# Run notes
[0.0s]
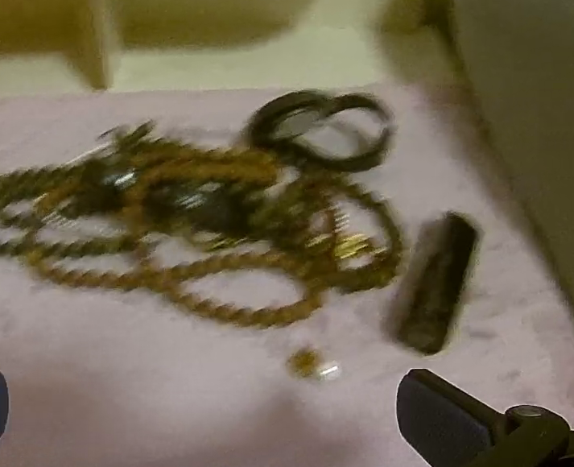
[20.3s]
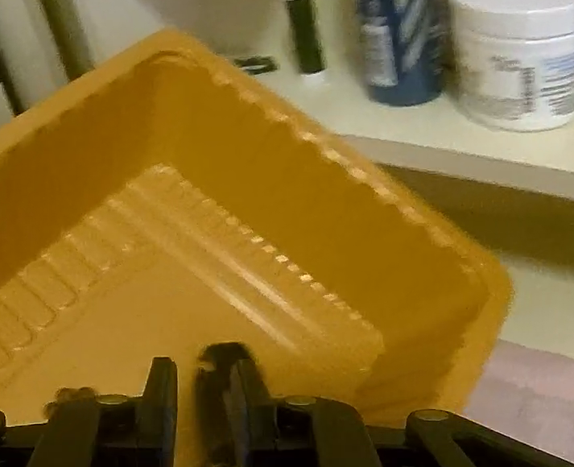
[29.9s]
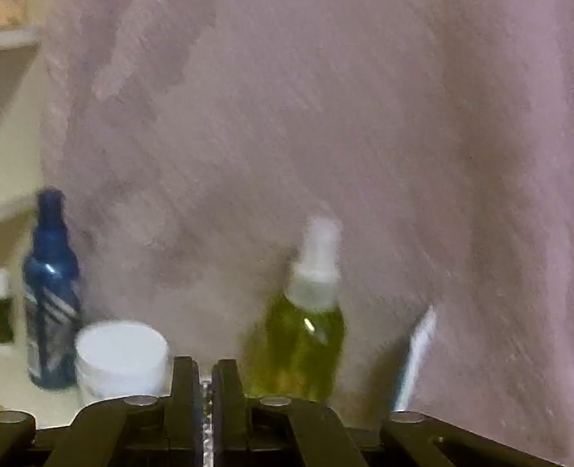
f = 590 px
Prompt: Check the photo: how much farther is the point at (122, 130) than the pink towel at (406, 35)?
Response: 8.4 cm

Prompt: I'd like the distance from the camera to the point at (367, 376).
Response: 36.2 cm

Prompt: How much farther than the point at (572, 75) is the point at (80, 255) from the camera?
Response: 14.9 cm

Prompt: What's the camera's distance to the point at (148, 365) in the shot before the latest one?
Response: 25.5 cm

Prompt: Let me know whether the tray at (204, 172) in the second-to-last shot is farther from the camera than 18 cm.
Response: Yes

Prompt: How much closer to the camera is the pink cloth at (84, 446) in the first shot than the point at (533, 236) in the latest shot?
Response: 9.3 cm

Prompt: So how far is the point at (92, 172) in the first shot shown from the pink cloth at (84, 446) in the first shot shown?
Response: 13.4 cm

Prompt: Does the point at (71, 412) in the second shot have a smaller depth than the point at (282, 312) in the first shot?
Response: Yes

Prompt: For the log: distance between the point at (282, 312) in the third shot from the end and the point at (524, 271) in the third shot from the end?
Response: 12.2 cm

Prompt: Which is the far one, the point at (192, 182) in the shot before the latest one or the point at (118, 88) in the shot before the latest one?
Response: The point at (192, 182) in the shot before the latest one

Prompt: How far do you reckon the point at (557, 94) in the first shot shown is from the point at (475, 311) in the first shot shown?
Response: 11.1 cm

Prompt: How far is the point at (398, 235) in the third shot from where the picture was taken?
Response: 33.2 cm

